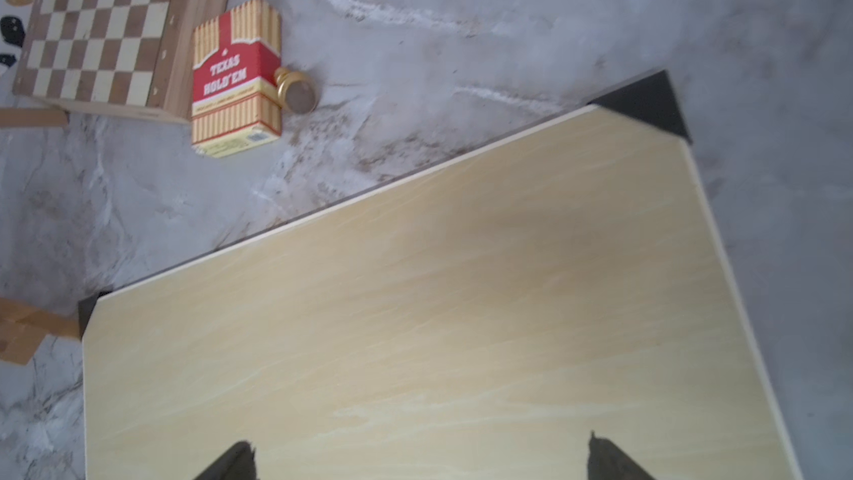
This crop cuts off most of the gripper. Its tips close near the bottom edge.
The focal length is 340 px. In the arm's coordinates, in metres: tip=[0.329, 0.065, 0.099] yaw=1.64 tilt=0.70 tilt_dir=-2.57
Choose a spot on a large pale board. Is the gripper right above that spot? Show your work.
Large pale board: at (417, 341)
Going straight down, the gripper lands at: (487, 395)
Offset right in the image: about -0.037 m
Offset up in the image: about 0.024 m
Image right, in the arm's axes = (cos(yaw), sin(yaw)) = (cos(1.64), sin(1.64)) = (-0.069, 0.998)
Image up, in the arm's axes = (-sin(yaw), cos(yaw)) = (-0.998, -0.069)
Move = offset right * image right + offset up * image up = -0.037 * (-0.069, 0.998) + 0.024 * (-0.998, -0.069) = (-0.021, -0.039) m
New position = tip + move = (0.329, 0.065) + (-0.021, -0.039) = (0.308, 0.026) m
Length of the move = sqrt((-0.021)^2 + (-0.039)^2) = 0.044 m
Lined up (within 0.02 m)? 0.044 >= 0.02, so no
